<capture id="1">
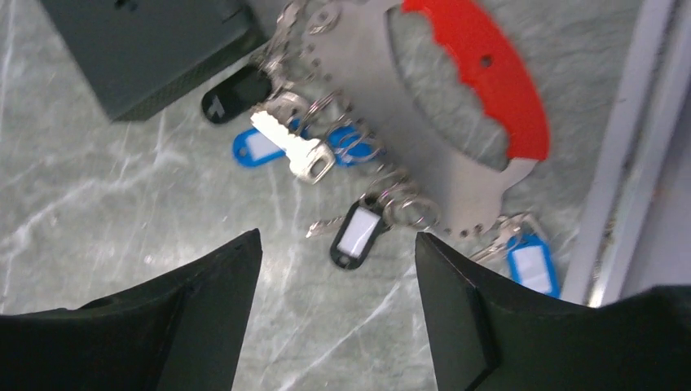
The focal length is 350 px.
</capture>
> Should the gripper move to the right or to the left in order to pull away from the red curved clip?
left
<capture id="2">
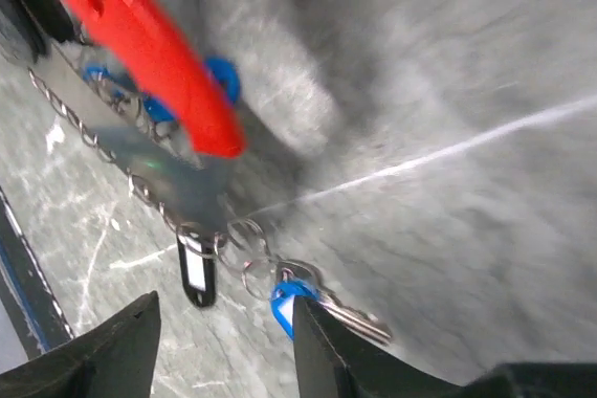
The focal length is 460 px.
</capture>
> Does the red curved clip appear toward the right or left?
left
